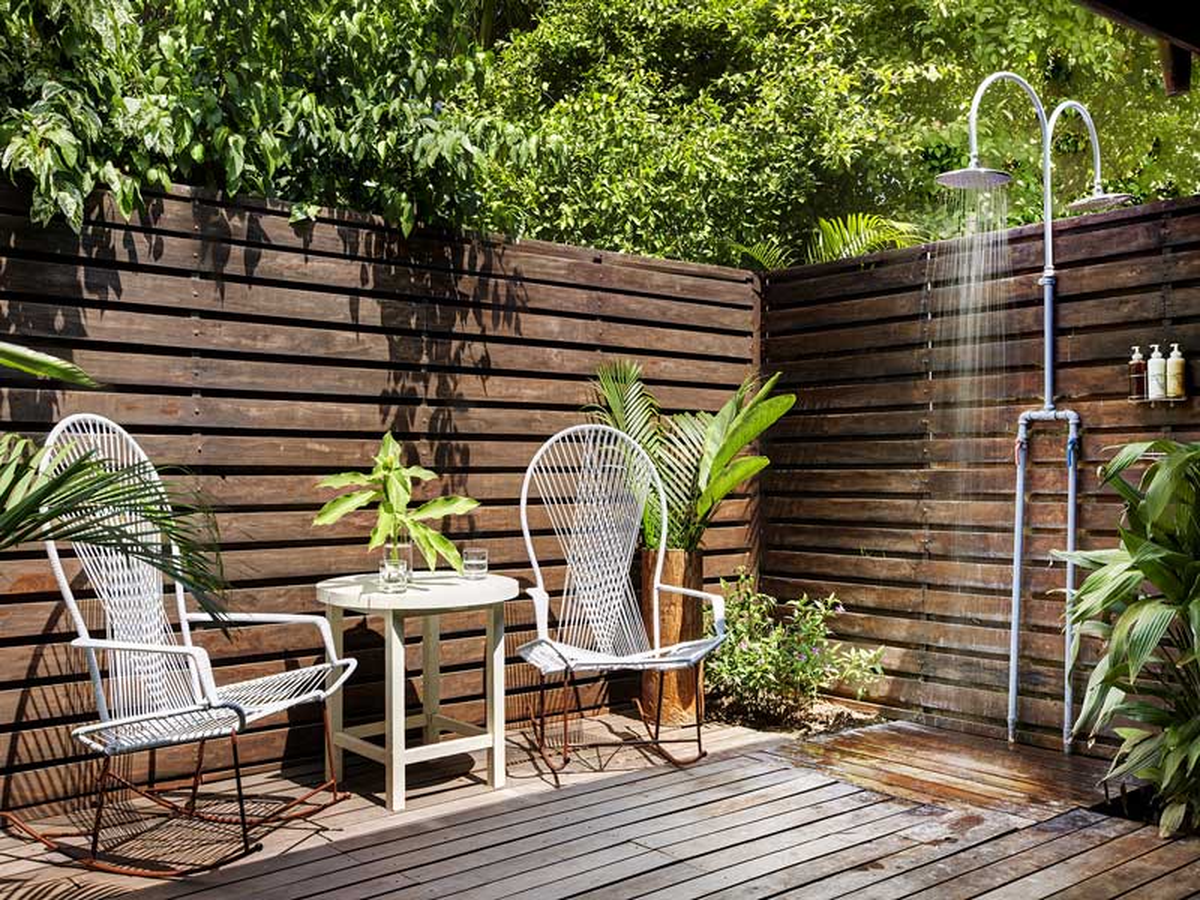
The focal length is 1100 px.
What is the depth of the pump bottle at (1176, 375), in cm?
402.7
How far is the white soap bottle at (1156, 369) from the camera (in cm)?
406.6
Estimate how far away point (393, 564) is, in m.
3.852
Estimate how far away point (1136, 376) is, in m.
4.160
